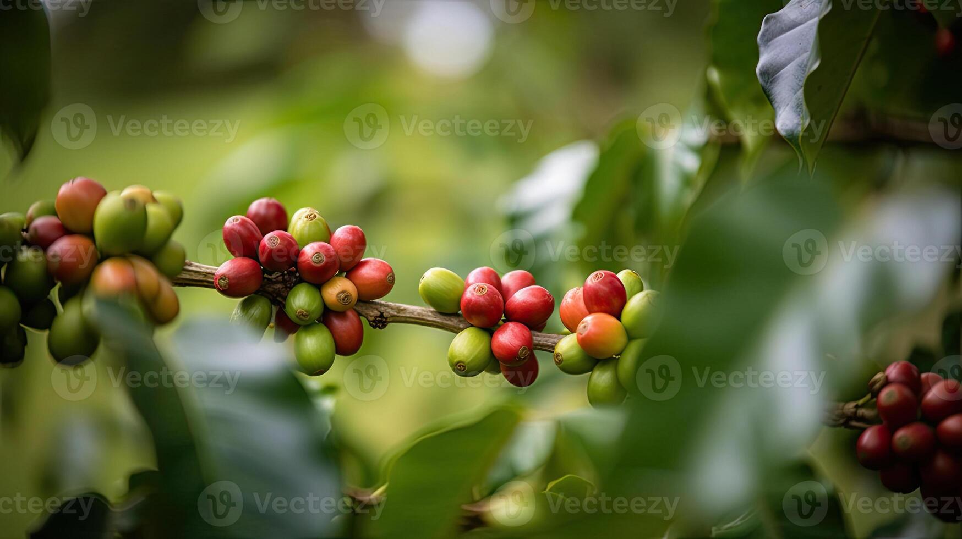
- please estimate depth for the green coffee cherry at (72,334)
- 0.185 meters
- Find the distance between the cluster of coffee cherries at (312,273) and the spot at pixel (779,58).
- 0.143 meters
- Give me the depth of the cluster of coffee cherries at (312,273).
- 0.201 meters
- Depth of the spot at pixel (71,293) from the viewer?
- 0.196 meters
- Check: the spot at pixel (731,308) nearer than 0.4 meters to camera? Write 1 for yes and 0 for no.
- 1
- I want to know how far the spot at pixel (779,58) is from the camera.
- 0.208 meters
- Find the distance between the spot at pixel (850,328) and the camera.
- 0.198 meters
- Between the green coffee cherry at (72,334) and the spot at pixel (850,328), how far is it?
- 0.201 meters
